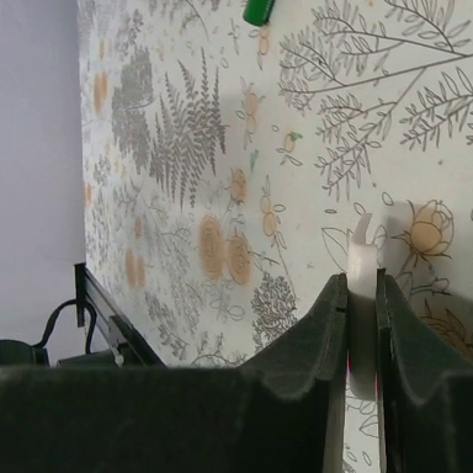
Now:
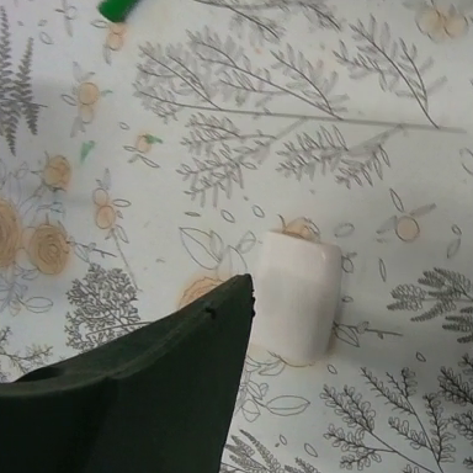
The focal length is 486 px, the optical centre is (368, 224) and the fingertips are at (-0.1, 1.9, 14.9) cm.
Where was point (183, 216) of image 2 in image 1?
[324, 215]
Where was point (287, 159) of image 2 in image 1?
[410, 127]
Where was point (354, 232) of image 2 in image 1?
out of view
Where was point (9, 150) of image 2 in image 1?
[212, 172]
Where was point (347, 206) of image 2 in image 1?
out of view
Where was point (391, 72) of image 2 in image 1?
out of view
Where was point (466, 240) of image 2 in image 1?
out of view
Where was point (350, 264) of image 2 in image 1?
out of view
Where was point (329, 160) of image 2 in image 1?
[456, 116]
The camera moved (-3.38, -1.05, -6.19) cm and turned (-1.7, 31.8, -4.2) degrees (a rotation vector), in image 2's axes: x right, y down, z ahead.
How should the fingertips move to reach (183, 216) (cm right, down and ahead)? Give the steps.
In image 1: (324, 215)
Lens distortion: small
With the camera's turn undone = (324, 215) rotated by (1.7, -31.8, 4.2) degrees = (4, 180)
Parallax in x = 4 − 183 = -179 px
Pixels from centre = 4 − 368 = -364 px
Depth = (focal length × move right − pixels from centre × move ahead) / parallax = (486 × (-3.38) − (-364) × (-6.19)) / (-179) = (-1642.68 − 2253.16) / (-179) = -3895.84 / (-179) = 21.8 cm
Right of the camera = (x − centre x) × depth / focal length = (183 − 368) × 21.8 / 486 = -8.3 cm
Down from the camera = (y − centre y) × depth / focal length = (216 − 224) × 21.8 / 486 = -0.4 cm
Offset = (right, down, depth) − fingertips = (-8.3, -0.4, 21.8) − (-0.1, 1.9, 14.9) = (-8.2, -2.3, 6.9) cm
Would the fingertips close on that exact spot? no
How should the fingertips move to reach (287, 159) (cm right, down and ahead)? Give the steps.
In image 1: (410, 127)
Lens distortion: small
With the camera's turn undone = (410, 127) rotated by (1.7, -31.8, 4.2) degrees = (130, 93)
Parallax in x = 130 − 287 = -157 px
Pixels from centre = 130 − 368 = -238 px
Depth = (focal length × move right − pixels from centre × move ahead) / parallax = (486 × (-3.38) − (-238) × (-6.19)) / (-157) = (-1642.68 − 1473.22) / (-157) = -3115.9 / (-157) = 19.8 cm
Right of the camera = (x − centre x) × depth / focal length = (287 − 368) × 19.8 / 486 = -3.3 cm
Down from the camera = (y − centre y) × depth / focal length = (159 − 224) × 19.8 / 486 = -2.6 cm
Offset = (right, down, depth) − fingertips = (-3.3, -2.6, 19.8) − (-0.1, 1.9, 14.9) = (-3.2, -4.5, 4.9) cm
Would the fingertips close on that exact spot? no
